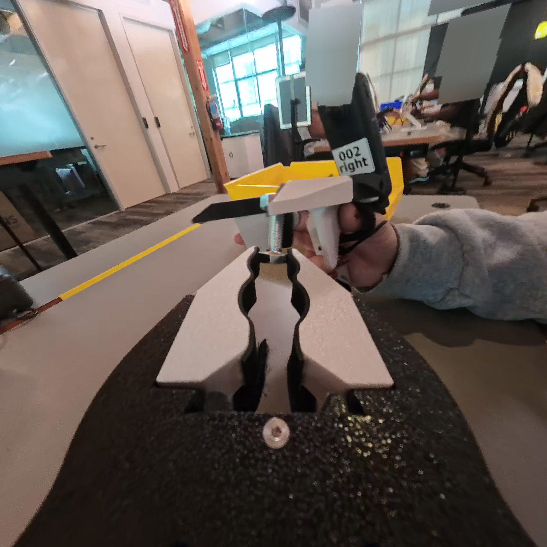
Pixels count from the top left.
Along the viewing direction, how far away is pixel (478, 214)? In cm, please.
approximately 23.0 centimeters
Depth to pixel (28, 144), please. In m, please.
approximately 2.728 meters
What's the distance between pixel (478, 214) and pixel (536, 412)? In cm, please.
approximately 17.3 centimeters
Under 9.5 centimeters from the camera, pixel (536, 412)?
nope
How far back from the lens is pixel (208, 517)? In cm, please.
approximately 3.9 centimeters
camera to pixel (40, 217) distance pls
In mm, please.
approximately 1508 millimeters
